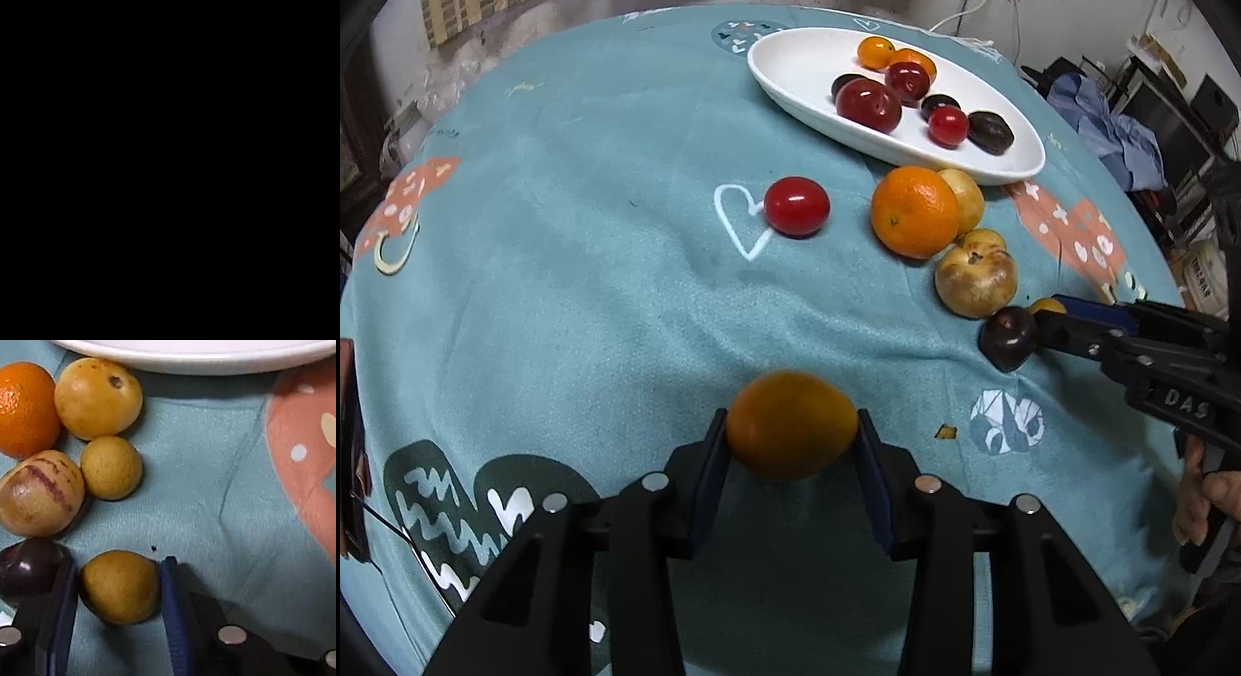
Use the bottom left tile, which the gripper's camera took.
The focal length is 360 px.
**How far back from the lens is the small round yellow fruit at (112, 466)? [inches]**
5.5

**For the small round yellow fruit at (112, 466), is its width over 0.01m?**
Yes.

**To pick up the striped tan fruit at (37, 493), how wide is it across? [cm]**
3.8

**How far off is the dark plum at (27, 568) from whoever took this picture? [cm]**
12.2

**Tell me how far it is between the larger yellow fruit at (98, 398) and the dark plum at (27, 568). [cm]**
7.3

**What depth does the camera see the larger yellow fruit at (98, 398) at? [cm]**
14.4

